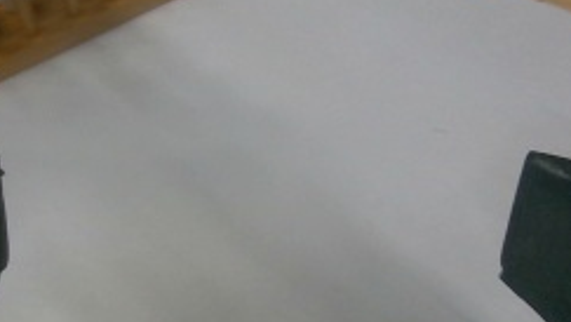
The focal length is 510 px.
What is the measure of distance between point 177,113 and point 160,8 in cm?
10.8

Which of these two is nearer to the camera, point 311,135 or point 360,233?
point 360,233

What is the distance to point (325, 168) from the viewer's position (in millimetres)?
270

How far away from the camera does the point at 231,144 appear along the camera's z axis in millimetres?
277

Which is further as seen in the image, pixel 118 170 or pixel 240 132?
pixel 240 132

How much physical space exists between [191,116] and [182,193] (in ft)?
0.18

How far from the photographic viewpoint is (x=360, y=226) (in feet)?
0.82

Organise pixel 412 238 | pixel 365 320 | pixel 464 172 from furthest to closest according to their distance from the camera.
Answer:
1. pixel 464 172
2. pixel 412 238
3. pixel 365 320

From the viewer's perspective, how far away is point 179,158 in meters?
0.27

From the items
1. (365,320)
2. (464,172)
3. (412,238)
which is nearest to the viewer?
(365,320)

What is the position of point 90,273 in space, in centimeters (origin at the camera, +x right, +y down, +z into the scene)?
(-8.9, 5.2, 22.4)

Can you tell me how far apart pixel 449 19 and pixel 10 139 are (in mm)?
286

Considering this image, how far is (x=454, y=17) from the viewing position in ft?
1.16

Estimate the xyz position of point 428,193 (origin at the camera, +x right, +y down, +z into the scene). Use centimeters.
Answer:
(6.8, 1.6, 26.3)

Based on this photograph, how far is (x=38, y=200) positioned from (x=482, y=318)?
210mm

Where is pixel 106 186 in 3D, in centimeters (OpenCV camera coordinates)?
(-9.2, 1.3, 25.4)

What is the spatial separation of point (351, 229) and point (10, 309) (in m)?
0.16

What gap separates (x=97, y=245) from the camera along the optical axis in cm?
23.3

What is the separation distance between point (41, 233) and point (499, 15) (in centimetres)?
31.3

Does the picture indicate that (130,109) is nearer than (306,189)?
No

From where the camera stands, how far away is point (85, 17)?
0.32 metres

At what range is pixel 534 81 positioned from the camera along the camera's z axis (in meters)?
0.32

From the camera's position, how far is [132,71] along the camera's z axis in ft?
1.02
